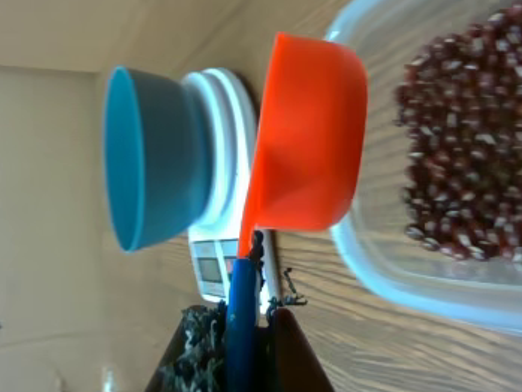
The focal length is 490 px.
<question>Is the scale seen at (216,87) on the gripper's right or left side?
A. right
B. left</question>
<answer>B</answer>
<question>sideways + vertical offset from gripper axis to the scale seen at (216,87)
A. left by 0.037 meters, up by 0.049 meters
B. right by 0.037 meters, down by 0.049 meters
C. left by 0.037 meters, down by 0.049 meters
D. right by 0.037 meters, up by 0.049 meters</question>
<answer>C</answer>
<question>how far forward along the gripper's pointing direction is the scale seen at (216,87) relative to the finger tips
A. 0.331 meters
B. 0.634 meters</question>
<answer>A</answer>
